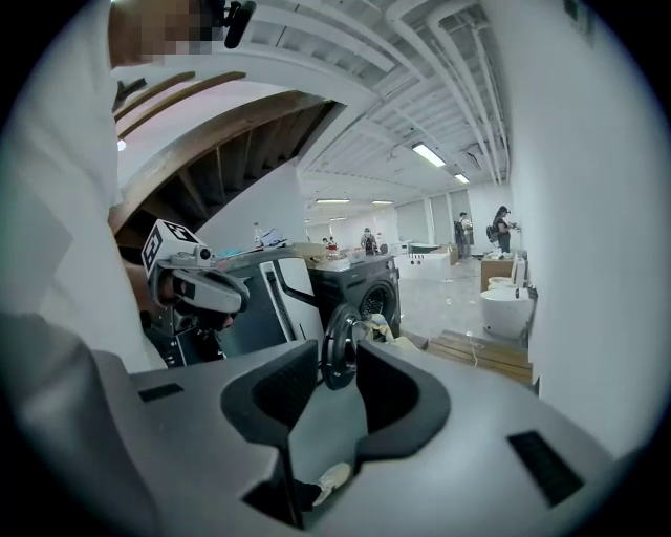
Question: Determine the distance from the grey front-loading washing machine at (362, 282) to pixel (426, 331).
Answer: 1.42 m

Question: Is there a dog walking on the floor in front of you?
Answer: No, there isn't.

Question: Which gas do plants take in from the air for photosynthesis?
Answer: Carbon dioxide

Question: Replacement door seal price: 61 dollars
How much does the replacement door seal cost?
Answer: 61 dollars

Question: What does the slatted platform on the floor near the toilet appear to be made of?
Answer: It seems to be made of wood.

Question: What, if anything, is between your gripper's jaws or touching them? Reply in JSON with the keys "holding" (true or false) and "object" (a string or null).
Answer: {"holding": false, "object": null}

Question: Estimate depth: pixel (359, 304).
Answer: 1.10 m

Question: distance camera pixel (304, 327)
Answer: 0.97 m

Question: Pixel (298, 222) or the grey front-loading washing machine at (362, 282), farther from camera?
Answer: pixel (298, 222)

